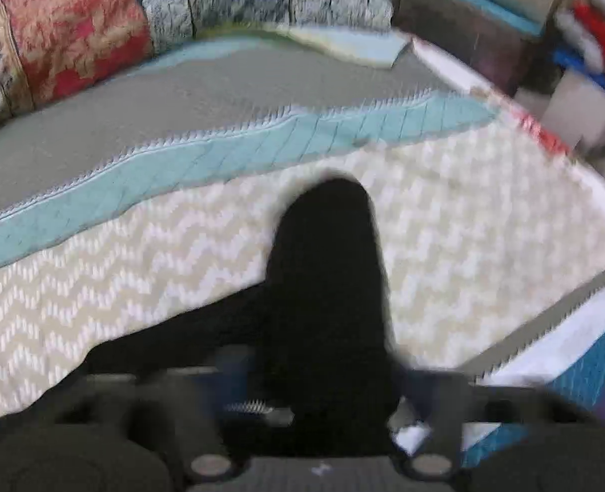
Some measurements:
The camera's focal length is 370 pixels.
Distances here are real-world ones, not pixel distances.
- Calculate the distance from pixel (x=473, y=267) to pixel (x=155, y=330). Round it.
- 11 in
- Calculate the distance from pixel (x=557, y=327) to pixel (x=341, y=123). Round it.
- 13 in
- Calculate the distance from pixel (x=189, y=192) to pixel (x=75, y=220). Round it.
- 5 in
- Pixel (x=473, y=267) is how far from the camera? Round it.
- 12 in
- I want to know how far pixel (x=341, y=123) is from the camera. Round it.
- 17 in
- So how far away from us is pixel (x=189, y=192) in this picture? Round it.
- 14 in
